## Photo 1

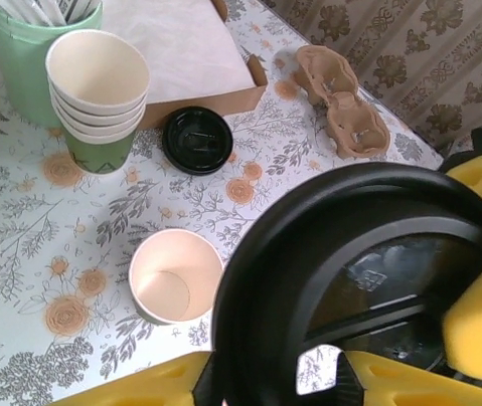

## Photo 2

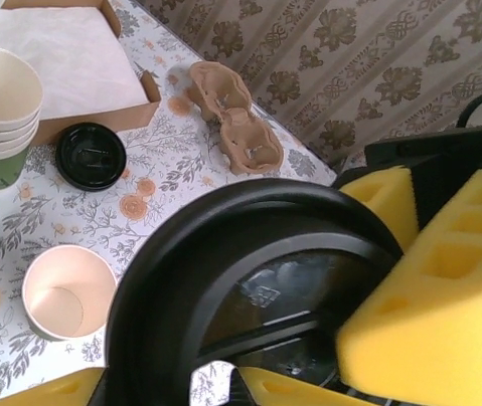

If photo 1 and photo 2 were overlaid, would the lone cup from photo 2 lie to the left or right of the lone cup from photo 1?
left
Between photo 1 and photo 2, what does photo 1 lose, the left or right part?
right
